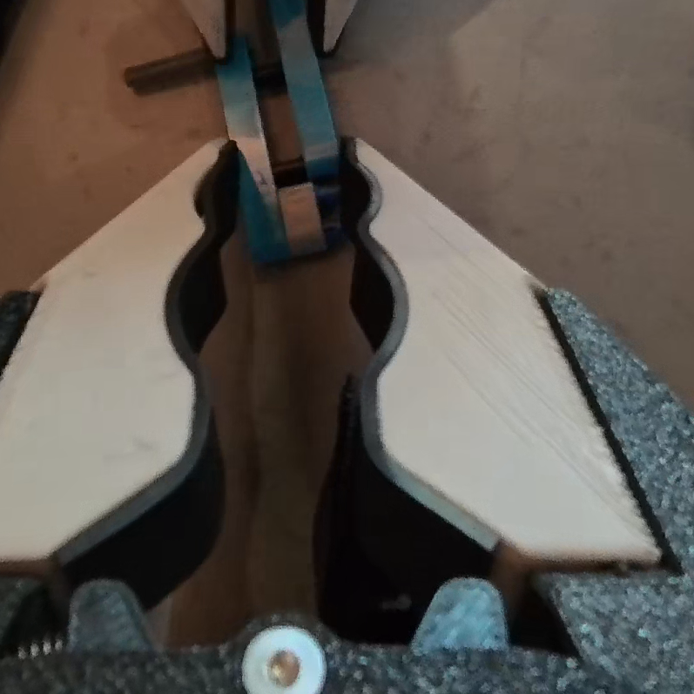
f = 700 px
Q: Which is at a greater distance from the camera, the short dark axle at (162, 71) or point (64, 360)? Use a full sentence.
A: For the short dark axle at (162, 71) versus point (64, 360), the deeper object is the short dark axle at (162, 71).
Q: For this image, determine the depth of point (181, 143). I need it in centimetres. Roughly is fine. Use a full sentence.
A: From the viewpoint of this photo, point (181, 143) is 16 cm away.
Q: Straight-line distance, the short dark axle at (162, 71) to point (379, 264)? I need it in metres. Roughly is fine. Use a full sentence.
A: A string stretched from the short dark axle at (162, 71) to point (379, 264) would measure 0.09 m.
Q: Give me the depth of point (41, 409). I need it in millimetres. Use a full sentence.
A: The distance from the camera to point (41, 409) is 77 mm.
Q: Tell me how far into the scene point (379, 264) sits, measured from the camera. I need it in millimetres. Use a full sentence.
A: The distance between the lens and point (379, 264) is 99 mm.
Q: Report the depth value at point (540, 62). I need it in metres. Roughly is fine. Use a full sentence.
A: Point (540, 62) lies at roughly 0.15 m from the camera.
